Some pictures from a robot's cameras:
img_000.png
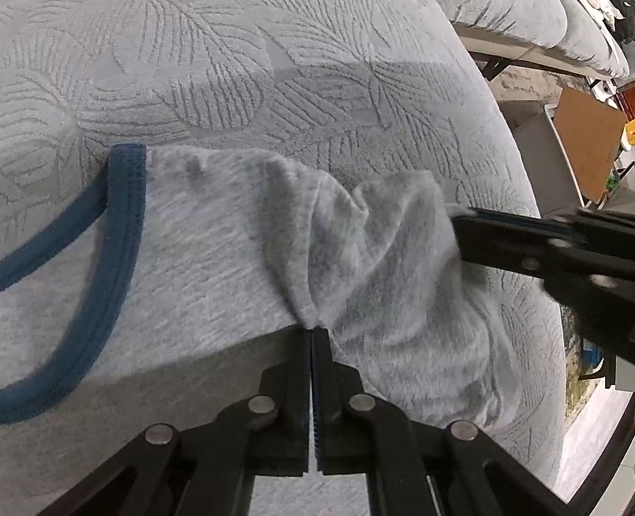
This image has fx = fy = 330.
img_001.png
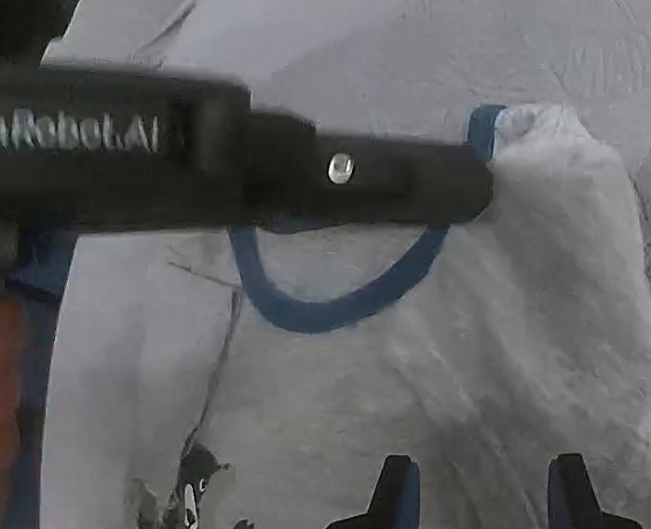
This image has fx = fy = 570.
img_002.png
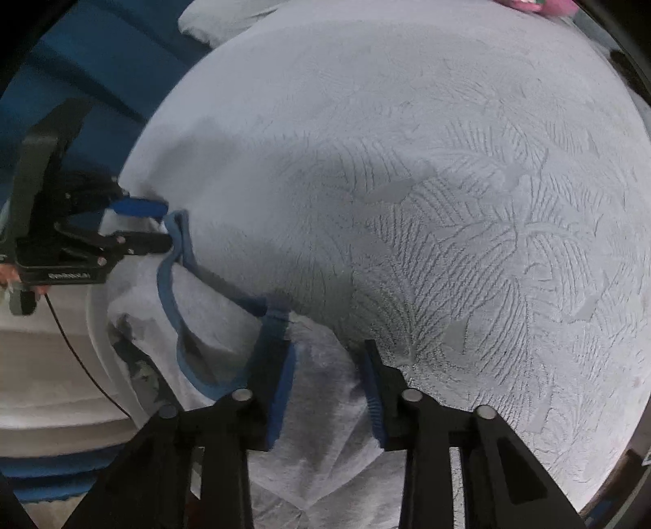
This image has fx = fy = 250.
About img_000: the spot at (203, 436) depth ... 6.1 cm
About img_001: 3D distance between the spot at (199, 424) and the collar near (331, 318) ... 9.8 cm
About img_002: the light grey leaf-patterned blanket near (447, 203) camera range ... 12.5 cm
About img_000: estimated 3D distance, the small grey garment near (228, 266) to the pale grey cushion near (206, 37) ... 12.8 cm
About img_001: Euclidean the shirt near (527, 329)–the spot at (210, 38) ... 43.3 cm
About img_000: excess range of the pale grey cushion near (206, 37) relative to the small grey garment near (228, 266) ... 2.8 cm
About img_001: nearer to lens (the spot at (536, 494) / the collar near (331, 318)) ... the spot at (536, 494)
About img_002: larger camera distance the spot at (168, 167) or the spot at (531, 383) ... the spot at (168, 167)
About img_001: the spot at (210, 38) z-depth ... 48.5 cm
